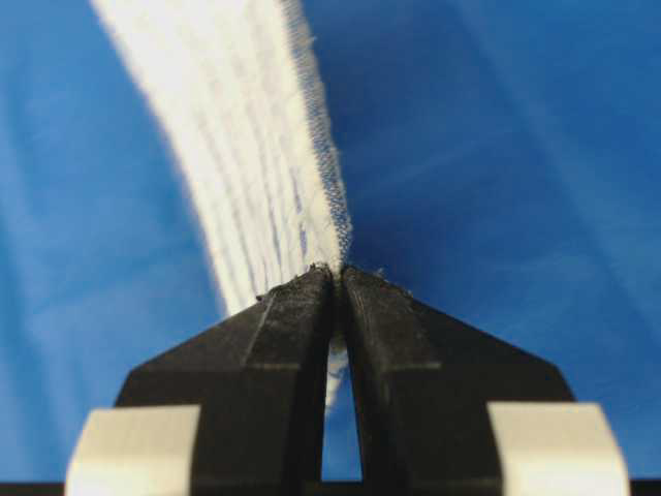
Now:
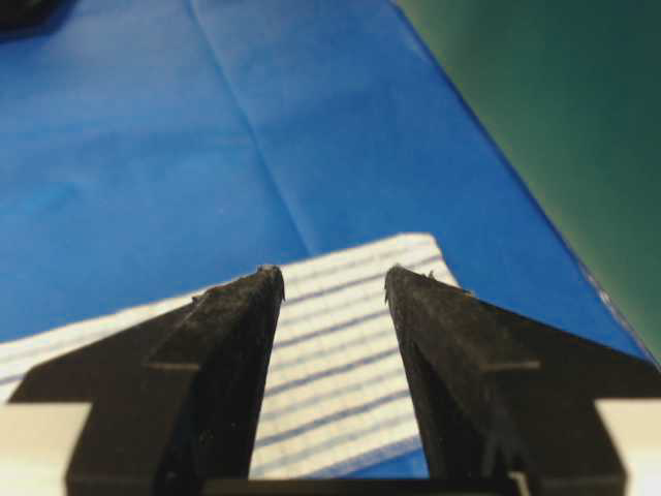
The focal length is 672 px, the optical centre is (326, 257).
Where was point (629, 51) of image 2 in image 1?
out of view
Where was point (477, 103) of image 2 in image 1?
out of view
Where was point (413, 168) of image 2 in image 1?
out of view
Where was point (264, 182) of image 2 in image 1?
out of view
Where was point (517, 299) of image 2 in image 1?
out of view
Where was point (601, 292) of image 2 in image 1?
out of view
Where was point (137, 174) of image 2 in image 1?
out of view
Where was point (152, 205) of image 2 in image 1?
out of view
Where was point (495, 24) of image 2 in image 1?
out of view
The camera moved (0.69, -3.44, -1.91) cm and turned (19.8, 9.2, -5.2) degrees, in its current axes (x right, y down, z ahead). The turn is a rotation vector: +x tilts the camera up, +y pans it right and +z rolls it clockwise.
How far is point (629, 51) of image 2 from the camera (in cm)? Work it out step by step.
In image 1: out of view, so can't triangulate
Estimated depth ≈ 42.2 cm
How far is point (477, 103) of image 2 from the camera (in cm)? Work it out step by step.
In image 1: out of view, so can't triangulate
Estimated depth ≈ 56.5 cm
